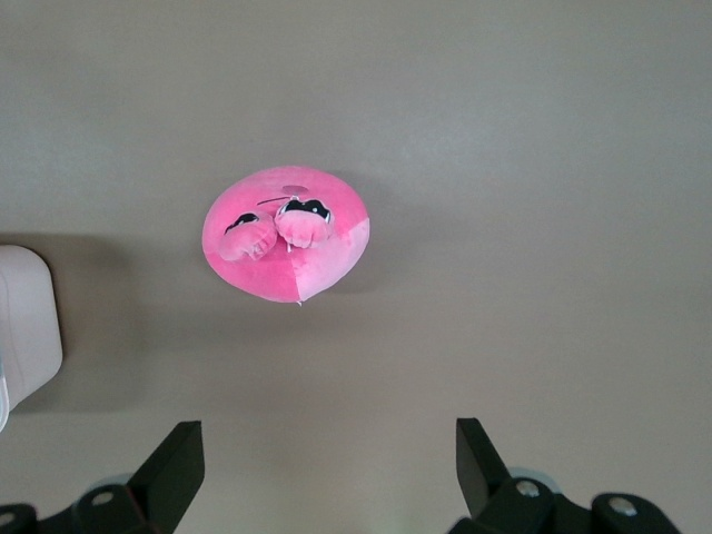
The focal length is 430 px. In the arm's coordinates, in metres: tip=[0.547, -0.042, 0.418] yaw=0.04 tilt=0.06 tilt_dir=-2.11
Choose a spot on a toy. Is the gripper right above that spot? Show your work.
Toy: at (287, 233)
Spot straight below the gripper: (358, 260)
Error right in the picture ≈ -0.059 m
Error up in the picture ≈ 0.053 m
Picture right, in the arm's axes = (cos(yaw), sin(yaw)) = (cos(0.04), sin(0.04)) = (0.999, 0.040)
Picture up, in the arm's axes = (-sin(yaw), cos(yaw)) = (-0.040, 0.999)
Move = error right * picture right + error up * picture up = -0.059 * (0.999, 0.040) + 0.053 * (-0.040, 0.999) = (-0.061, 0.051) m
Goal = tip + move = (0.547, -0.042) + (-0.061, 0.051) = (0.486, 0.009) m
Distance to move = sqrt((-0.061)^2 + 0.051^2) = 0.080 m
Lined up (within 0.02 m)? 0.080 >= 0.02, so no
